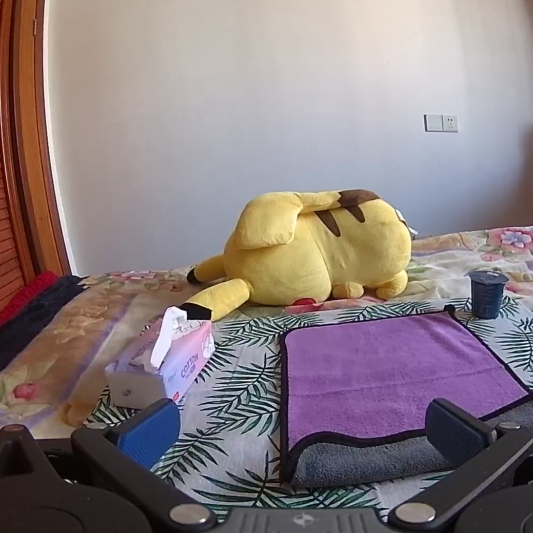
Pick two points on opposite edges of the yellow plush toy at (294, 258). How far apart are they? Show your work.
Real span ≈ 21.5 cm
Edges: (286, 192), (299, 299)
Span in the image = √((299 - 286)² + (299 - 192)²) = 108 px
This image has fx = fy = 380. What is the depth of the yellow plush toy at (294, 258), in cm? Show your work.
Distance from the camera = focal length · real span / span in the image = 380 · 21.5 / 108 = 75.6 cm
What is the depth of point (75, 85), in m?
1.376
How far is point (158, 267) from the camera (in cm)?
178.7
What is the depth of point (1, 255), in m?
0.657
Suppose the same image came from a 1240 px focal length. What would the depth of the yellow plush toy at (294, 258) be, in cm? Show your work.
Distance from the camera = focal length · real span / span in the image = 1240 · 21.5 / 108 = 246.9 cm
